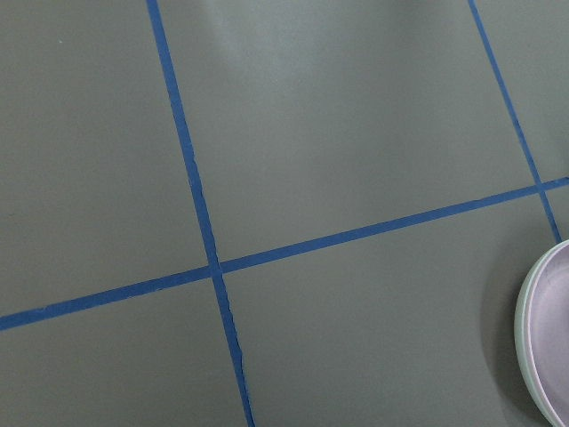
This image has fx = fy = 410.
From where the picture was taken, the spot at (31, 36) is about 35.0 centimetres away.
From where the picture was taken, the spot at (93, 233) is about 33.2 centimetres away.
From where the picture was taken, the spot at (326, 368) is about 36.7 centimetres away.
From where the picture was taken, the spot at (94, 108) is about 35.3 centimetres away.
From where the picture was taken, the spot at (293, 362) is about 36.0 centimetres away.
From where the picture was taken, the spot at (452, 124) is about 47.1 centimetres away.
